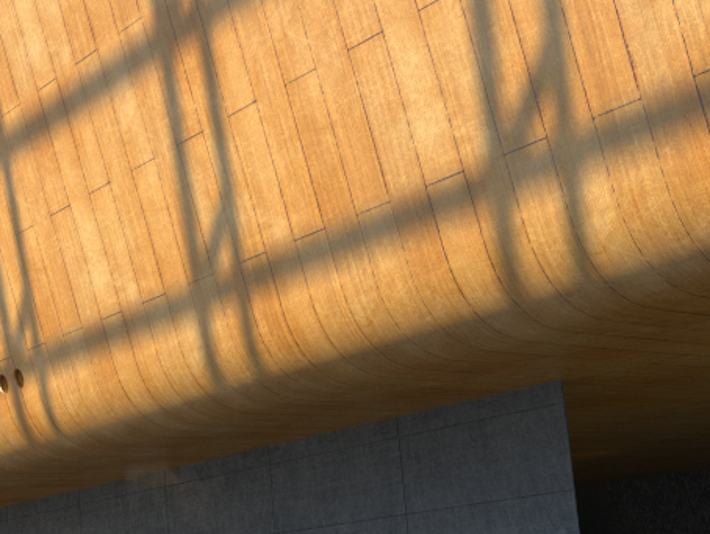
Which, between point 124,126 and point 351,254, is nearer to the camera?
point 351,254

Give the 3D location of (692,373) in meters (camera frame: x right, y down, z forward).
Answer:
(2.27, 0.72, 9.33)

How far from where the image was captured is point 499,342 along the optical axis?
25.0ft

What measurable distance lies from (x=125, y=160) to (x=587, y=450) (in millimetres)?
6894

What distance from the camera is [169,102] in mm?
8891

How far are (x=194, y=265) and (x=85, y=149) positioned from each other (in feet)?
4.50

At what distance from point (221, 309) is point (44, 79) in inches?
93.1

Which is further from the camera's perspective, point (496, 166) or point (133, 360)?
point (133, 360)

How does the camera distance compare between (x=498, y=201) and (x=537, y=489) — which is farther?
(x=537, y=489)

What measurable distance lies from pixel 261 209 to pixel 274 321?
0.70m

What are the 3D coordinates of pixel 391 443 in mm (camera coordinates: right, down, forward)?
(275, 1327, 10294)

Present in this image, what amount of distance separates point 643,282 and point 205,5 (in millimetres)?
3343

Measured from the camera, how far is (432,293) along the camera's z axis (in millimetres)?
7507

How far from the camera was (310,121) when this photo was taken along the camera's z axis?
26.1 feet

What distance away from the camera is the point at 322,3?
7735mm

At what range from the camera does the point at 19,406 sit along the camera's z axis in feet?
36.0

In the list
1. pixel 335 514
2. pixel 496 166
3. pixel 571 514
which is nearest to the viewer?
pixel 496 166

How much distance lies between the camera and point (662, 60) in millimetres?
6238

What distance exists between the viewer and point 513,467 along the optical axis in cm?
934

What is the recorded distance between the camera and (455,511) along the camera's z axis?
31.9 ft

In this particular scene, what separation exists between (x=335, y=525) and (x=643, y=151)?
5.26 meters

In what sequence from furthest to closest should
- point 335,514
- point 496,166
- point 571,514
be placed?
point 335,514 > point 571,514 > point 496,166

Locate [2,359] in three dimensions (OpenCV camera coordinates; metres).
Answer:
(-2.86, 0.75, 11.05)
